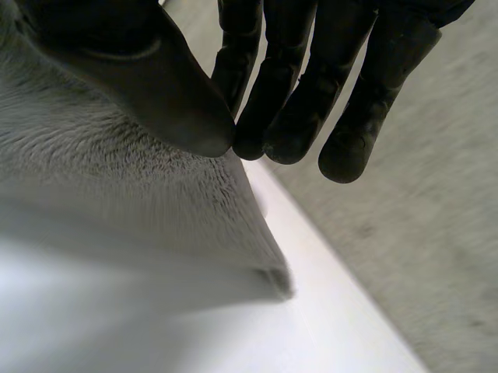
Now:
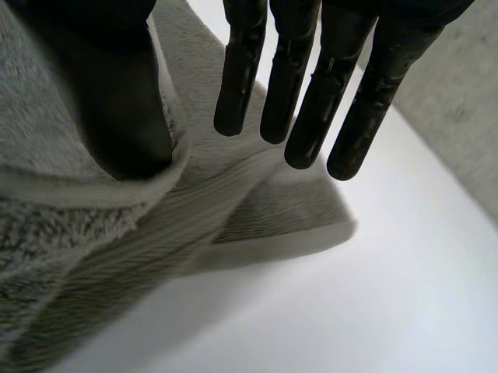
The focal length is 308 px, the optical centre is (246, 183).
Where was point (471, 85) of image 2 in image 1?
[374, 203]
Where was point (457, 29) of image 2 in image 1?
hidden
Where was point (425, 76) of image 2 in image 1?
[332, 190]
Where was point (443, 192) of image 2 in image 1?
[359, 318]
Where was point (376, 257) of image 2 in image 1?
out of view
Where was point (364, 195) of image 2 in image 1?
[276, 351]
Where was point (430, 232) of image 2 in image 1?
out of view
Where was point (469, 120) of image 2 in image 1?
[375, 237]
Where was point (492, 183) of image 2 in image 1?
[401, 302]
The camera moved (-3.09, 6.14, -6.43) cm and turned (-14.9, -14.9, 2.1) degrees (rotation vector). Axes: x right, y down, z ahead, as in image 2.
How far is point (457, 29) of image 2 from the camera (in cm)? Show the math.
In image 1: hidden, so can't triangulate
Depth ~ 51.5 cm
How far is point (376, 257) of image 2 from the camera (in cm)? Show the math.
In image 1: out of view, so can't triangulate
Depth ~ 29.7 cm
